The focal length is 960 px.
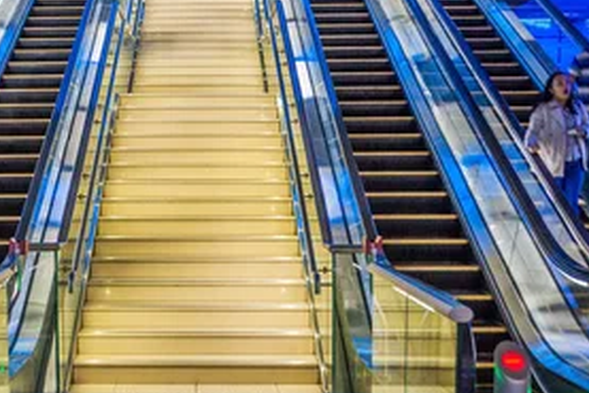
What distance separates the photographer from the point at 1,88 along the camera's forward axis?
32.5ft

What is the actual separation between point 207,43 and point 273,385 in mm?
6654

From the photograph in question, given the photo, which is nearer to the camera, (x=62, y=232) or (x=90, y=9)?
(x=62, y=232)

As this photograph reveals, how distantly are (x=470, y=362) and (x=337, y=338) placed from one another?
3074 mm

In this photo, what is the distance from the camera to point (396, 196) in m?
7.83

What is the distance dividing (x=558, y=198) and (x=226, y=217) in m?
2.65

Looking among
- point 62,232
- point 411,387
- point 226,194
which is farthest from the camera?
point 226,194

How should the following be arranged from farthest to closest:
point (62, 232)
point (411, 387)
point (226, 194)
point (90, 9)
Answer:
point (90, 9)
point (226, 194)
point (62, 232)
point (411, 387)

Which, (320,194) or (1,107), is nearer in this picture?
(320,194)

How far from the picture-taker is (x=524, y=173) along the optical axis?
7.31 metres

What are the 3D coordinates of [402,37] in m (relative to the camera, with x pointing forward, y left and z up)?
(10.45, -1.12, 1.68)

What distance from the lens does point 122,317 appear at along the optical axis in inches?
270

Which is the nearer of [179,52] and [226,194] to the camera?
[226,194]

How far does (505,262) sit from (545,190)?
651 millimetres

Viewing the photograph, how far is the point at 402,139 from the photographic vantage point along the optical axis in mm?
8854

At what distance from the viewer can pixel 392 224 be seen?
748cm

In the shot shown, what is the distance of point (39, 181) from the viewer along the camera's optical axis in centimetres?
692

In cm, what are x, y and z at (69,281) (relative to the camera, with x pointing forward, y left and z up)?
(646, 154, -58)

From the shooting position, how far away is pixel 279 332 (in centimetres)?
669

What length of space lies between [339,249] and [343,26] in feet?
19.9

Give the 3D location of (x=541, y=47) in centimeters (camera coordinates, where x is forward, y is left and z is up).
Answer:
(1015, -245, 149)

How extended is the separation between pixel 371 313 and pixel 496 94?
337 centimetres

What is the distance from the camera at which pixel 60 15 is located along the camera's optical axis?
1184 cm
